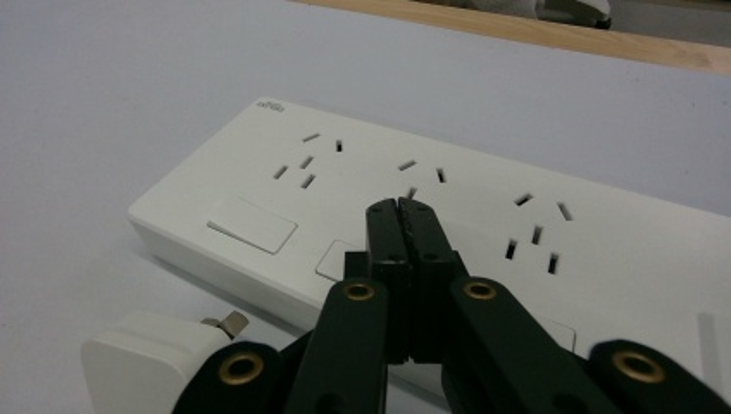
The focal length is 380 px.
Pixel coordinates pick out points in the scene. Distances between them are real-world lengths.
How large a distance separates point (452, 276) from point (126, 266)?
0.134m

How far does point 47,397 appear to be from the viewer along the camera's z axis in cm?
11.5

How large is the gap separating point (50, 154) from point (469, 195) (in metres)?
0.216

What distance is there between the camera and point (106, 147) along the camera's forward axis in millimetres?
200

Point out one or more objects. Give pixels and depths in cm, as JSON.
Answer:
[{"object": "plug", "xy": [149, 363], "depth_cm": 8.5}]

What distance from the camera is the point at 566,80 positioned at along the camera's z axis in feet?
0.748

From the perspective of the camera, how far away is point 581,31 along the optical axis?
1.038ft

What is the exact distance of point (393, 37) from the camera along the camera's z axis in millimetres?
276

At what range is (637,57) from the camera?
283mm

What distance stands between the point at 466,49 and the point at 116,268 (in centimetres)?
24.3

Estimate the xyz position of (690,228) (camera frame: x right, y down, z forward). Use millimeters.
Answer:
(105, 7, 120)

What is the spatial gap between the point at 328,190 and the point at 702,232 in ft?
0.404

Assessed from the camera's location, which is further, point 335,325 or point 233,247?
point 233,247

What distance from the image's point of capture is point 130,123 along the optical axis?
8.42 inches

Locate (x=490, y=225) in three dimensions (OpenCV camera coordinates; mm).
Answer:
(41, 6, 123)

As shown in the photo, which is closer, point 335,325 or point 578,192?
point 335,325

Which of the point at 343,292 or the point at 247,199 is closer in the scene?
the point at 343,292

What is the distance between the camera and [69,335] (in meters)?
0.128
